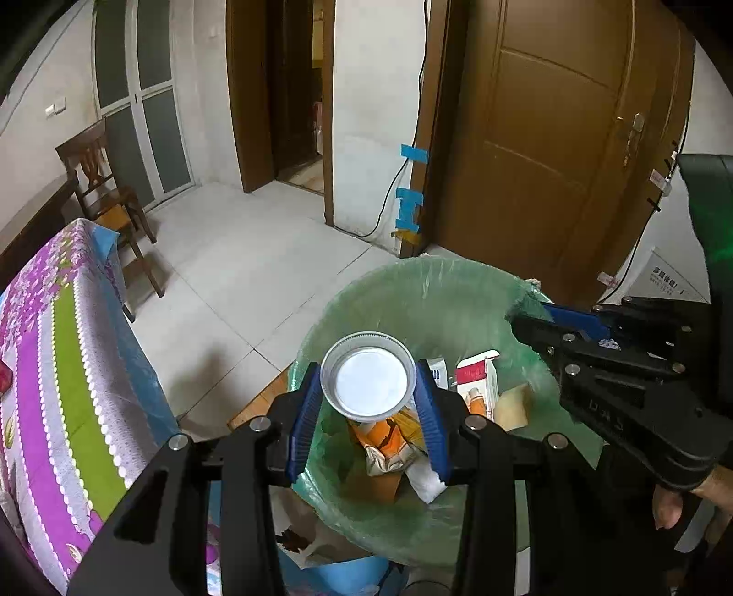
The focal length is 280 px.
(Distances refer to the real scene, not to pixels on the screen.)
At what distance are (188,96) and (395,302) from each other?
92.75 inches

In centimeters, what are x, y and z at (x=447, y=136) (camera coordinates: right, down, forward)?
(32.6, -69.2, 97.9)

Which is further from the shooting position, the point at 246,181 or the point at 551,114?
the point at 246,181

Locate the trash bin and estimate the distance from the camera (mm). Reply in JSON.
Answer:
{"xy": [458, 284], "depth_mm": 261}

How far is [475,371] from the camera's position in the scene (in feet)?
0.911

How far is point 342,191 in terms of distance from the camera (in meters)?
1.301

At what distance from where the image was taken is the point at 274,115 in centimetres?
163.1

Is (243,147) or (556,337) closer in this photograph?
(556,337)

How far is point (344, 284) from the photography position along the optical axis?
1.220m

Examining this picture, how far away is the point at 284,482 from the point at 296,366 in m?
0.103

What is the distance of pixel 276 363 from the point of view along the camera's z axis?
0.952 metres

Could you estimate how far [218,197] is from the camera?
1.757 metres

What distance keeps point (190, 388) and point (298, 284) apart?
25.03 inches

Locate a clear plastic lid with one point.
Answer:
[369,376]

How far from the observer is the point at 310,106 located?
187.4 centimetres

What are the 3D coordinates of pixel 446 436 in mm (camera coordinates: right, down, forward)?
(22, 38, 73)

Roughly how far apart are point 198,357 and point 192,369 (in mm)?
57

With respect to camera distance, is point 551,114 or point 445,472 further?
point 551,114

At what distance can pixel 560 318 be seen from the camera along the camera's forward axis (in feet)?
0.447
